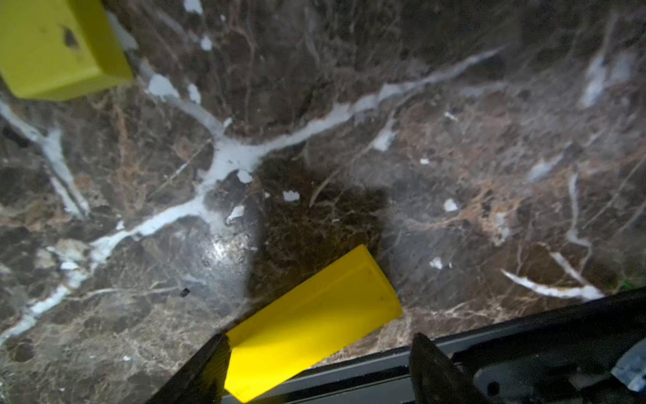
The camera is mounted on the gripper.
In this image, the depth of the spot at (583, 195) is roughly 4 inches.
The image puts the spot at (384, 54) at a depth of 3 inches.
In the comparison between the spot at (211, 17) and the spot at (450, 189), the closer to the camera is the spot at (211, 17).
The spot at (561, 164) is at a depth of 4 inches.
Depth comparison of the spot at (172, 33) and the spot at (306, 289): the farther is the spot at (306, 289).
